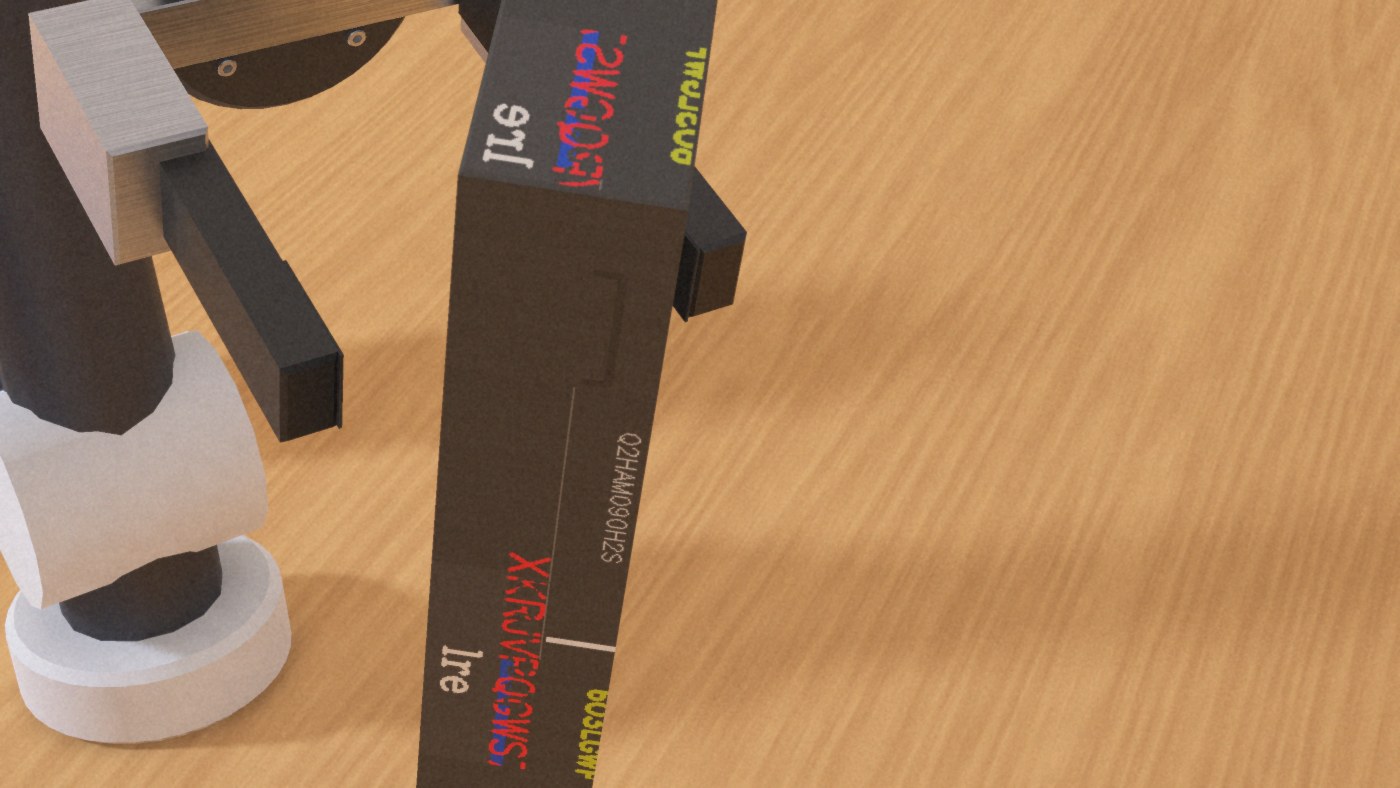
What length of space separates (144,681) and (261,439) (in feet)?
0.73

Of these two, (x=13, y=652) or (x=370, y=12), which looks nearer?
(x=370, y=12)

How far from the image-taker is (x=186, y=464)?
840 mm

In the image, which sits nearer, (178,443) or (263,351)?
(263,351)

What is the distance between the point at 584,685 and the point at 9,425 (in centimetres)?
42.6

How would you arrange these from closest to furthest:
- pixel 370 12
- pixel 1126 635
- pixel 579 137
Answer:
pixel 579 137 < pixel 370 12 < pixel 1126 635

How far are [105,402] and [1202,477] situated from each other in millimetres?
467

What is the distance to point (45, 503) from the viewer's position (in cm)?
81.6

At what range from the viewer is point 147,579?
2.824 feet

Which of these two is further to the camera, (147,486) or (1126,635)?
(1126,635)

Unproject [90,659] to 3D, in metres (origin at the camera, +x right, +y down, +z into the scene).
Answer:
(-0.232, 0.101, 0.864)

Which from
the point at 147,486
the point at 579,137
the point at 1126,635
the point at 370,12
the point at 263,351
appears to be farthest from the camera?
the point at 1126,635

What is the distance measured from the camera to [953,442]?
3.369 ft

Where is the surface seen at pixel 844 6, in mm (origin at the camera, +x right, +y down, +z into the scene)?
(94, -252, 1479)

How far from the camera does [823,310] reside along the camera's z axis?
1.14 meters

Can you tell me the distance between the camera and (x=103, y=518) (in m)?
0.83

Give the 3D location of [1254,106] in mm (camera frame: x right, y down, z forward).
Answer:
(321, -166, 1316)

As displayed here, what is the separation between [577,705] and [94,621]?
0.45 meters

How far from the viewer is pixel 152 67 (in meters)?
0.50

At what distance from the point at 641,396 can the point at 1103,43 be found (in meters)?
1.06

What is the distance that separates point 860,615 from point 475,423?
52.5 centimetres

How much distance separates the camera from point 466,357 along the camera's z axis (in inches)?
15.78

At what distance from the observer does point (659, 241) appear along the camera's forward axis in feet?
1.24
